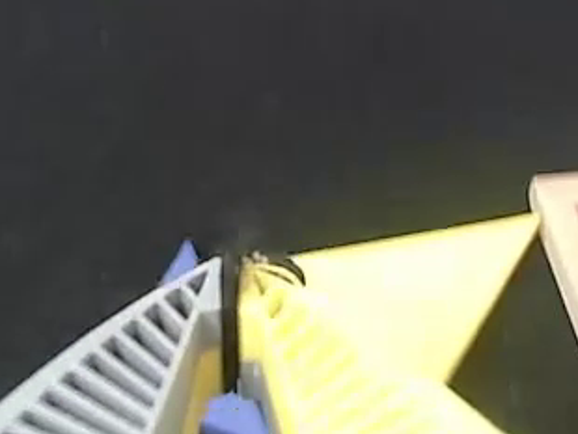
the spot at pixel (222, 51) distance from viewpoint (centimetres): 30.6
farther object (the large yellow triangle located at (411, 289) | the spot at pixel (198, 43)): spot at pixel (198, 43)
range to the spot at pixel (528, 319) (centimetres): 23.2
3D distance between the large yellow triangle located at (411, 289) and the spot at pixel (198, 43) (centimetres): 13.3
the spot at pixel (222, 51) distance from the spot at pixel (528, 319) (centimetres): 14.5
depth at the spot at pixel (53, 285) (centimetres): 25.0
the spot at pixel (198, 71) camera depth (centimetres): 30.1
